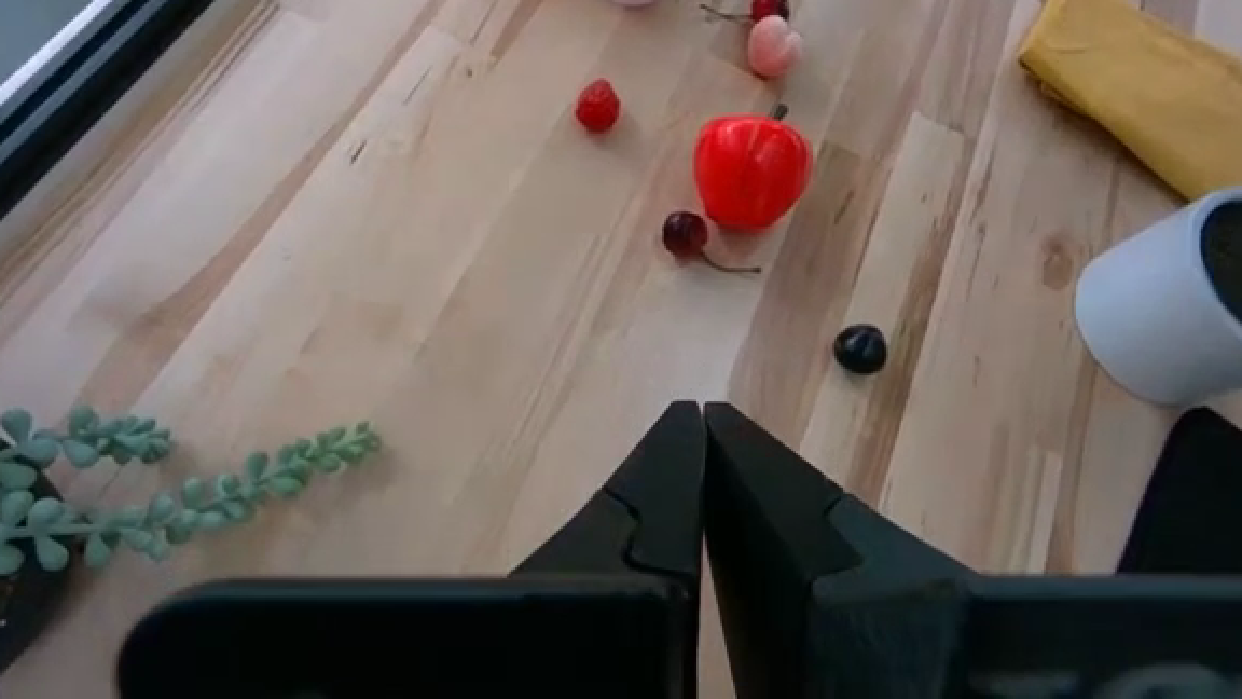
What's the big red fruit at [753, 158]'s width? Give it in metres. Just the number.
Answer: 0.056
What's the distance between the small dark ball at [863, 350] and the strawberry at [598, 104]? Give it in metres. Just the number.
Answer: 0.180
